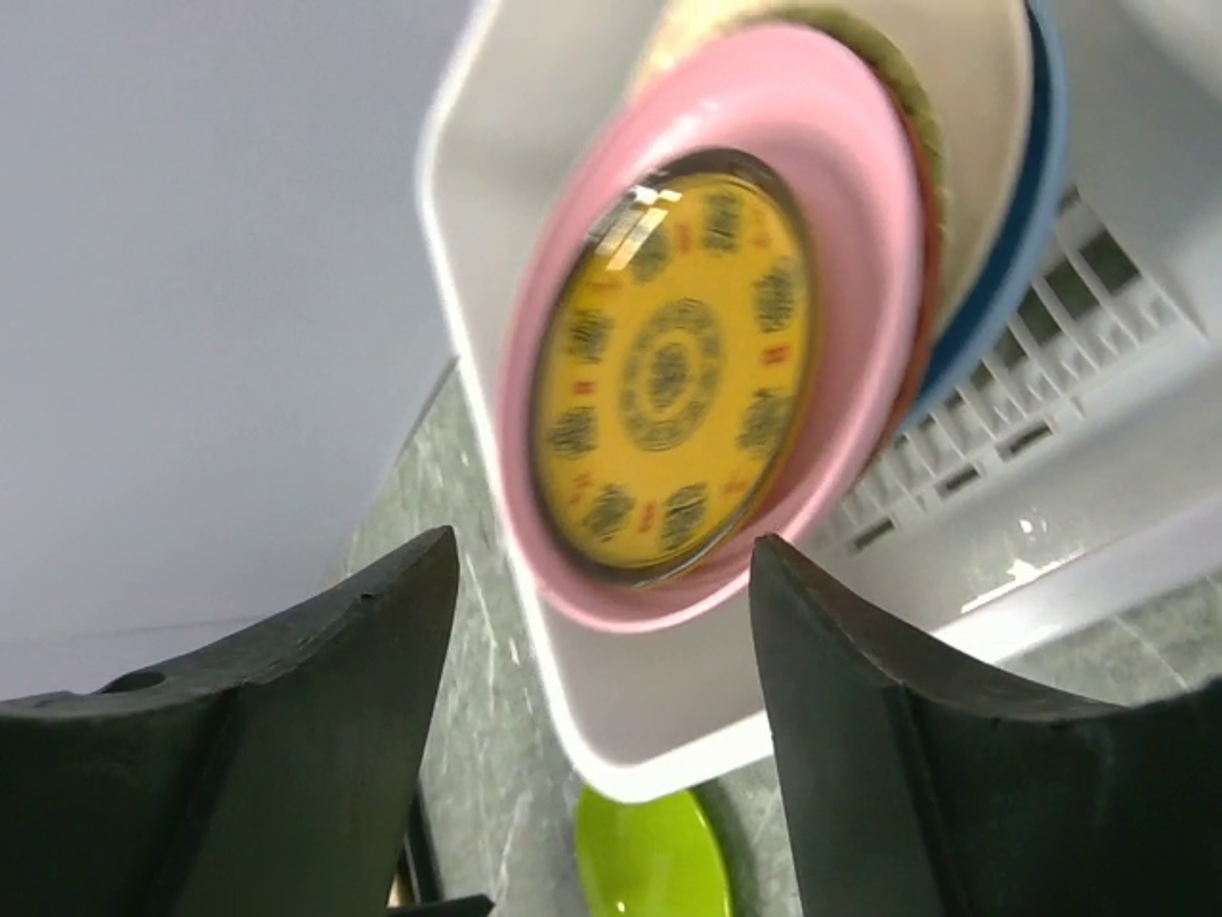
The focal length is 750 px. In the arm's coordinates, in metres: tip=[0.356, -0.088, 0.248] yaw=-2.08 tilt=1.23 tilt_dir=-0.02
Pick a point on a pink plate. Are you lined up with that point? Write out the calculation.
Pink plate: at (778, 94)
Going straight down, the gripper lands at: (1097, 542)
Error right in the picture ≈ -0.023 m
Error up in the picture ≈ 0.138 m
Picture right, in the arm's axes = (cos(yaw), sin(yaw)) = (cos(-2.08), sin(-2.08)) = (-0.487, -0.873)
Picture up, in the arm's axes = (-sin(yaw), cos(yaw)) = (0.873, -0.487)
Move = error right * picture right + error up * picture up = -0.023 * (-0.487, -0.873) + 0.138 * (0.873, -0.487) = (0.132, -0.047) m
Target = tip + move = (0.356, -0.088) + (0.132, -0.047) = (0.488, -0.135) m
Length of the move = sqrt(0.132^2 + (-0.047)^2) = 0.140 m
Lined up (within 0.02 m)? 0.140 >= 0.02, so no
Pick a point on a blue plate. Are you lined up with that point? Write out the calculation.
Blue plate: at (1016, 258)
Going straight down, the gripper lands at: (1097, 542)
Error right in the picture ≈ 0.024 m, ignoring height (the point only appears left of the landing spot because of the viewpoint)
Error up in the picture ≈ 0.081 m
Picture right, in the arm's axes = (cos(yaw), sin(yaw)) = (cos(-2.08), sin(-2.08)) = (-0.487, -0.873)
Picture up, in the arm's axes = (-sin(yaw), cos(yaw)) = (0.873, -0.487)
Move = error right * picture right + error up * picture up = 0.024 * (-0.487, -0.873) + 0.081 * (0.873, -0.487) = (0.059, -0.060) m
Target = tip + move = (0.356, -0.088) + (0.059, -0.060) = (0.415, -0.148) m
Length of the move = sqrt(0.059^2 + (-0.060)^2) = 0.084 m
Lined up (within 0.02 m)? 0.084 >= 0.02, so no
